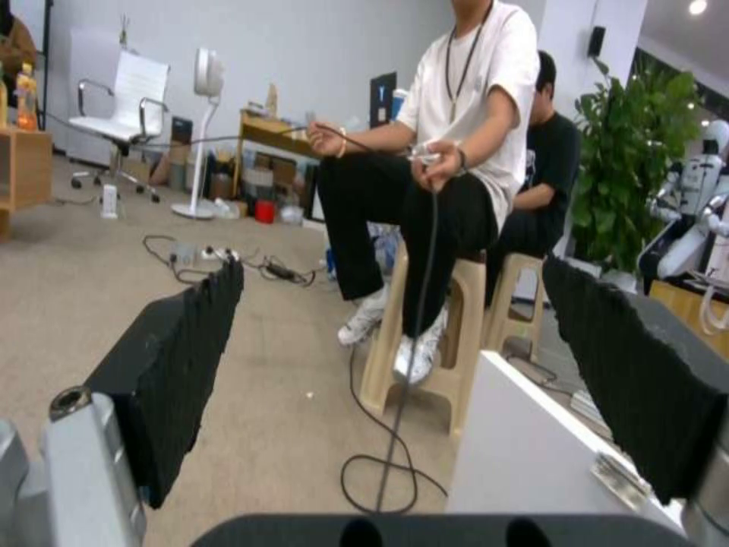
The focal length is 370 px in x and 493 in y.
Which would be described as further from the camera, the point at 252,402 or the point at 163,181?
the point at 163,181

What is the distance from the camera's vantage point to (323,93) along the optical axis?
4.583m

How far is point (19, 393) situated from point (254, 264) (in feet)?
4.574

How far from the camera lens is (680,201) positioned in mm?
3067

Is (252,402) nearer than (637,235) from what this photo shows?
Yes

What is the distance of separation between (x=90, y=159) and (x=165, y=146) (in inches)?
29.98

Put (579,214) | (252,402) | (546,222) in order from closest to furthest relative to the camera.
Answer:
(252,402) → (546,222) → (579,214)

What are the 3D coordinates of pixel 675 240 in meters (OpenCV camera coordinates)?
(2.532, -0.182, 3.054)

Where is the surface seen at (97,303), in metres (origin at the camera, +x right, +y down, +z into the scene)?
(-0.995, 0.092, 1.338)

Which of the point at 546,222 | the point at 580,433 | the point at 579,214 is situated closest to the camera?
the point at 580,433

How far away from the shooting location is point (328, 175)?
1261 mm

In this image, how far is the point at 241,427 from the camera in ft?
3.126

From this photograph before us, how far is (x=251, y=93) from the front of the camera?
4303 millimetres

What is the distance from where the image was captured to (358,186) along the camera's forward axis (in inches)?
49.20

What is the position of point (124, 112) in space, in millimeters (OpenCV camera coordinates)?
(-1998, -970, 2998)

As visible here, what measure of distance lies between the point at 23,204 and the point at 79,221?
2.116 feet

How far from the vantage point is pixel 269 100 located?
3678 millimetres

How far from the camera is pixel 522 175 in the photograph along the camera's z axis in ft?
3.911

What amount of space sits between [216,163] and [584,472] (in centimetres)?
375.4

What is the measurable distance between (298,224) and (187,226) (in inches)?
47.55

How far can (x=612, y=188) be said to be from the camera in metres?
3.104

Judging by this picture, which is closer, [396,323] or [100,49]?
[396,323]

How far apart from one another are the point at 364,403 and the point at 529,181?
134.9 cm
